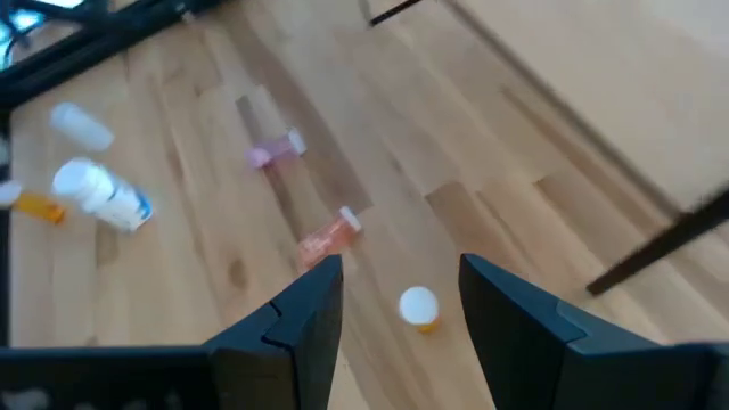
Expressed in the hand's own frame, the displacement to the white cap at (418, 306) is 21 millimetres right, 99 millimetres down and 118 millimetres forward.
